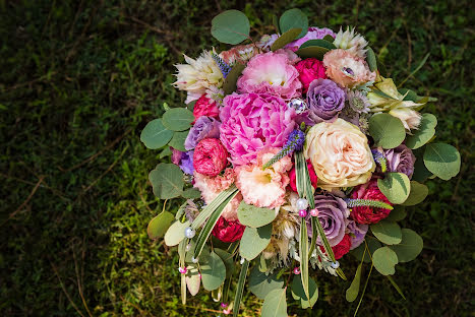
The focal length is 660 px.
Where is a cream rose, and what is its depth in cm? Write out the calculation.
Position in the image: (339, 154)
Edge pixels: (314, 125), (363, 183)
Size in pixels = √((363 - 314)² + (183 - 125)²) = 76 px
Actual size ≈ 8.9 cm
Distance = focal length × actual size / size in pixels = 660 × 8.9 / 76 = 77.3 cm
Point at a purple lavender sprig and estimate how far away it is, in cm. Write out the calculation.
Position in the image: (366, 203)
Edge pixels: (345, 201), (392, 206)
Size in pixels = √((392 - 345)² + (206 - 201)²) = 47 px
Actual size ≈ 5.7 cm
Distance = focal length × actual size / size in pixels = 660 × 5.7 / 47 = 80.0 cm
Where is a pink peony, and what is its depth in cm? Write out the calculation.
Position in the image: (253, 125)
Edge pixels: (221, 140), (290, 108)
Size in pixels = √((290 - 221)² + (140 - 108)²) = 76 px
Actual size ≈ 9.1 cm
Distance = focal length × actual size / size in pixels = 660 × 9.1 / 76 = 79.0 cm
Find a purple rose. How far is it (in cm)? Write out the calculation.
Position in the image: (332, 217)
Edge pixels: (329, 194), (334, 246)
Size in pixels = √((334 - 329)² + (246 - 194)²) = 52 px
Actual size ≈ 6.3 cm
Distance = focal length × actual size / size in pixels = 660 × 6.3 / 52 = 80.0 cm
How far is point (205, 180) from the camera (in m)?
0.837
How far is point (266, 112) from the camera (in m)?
0.789
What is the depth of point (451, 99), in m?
1.217
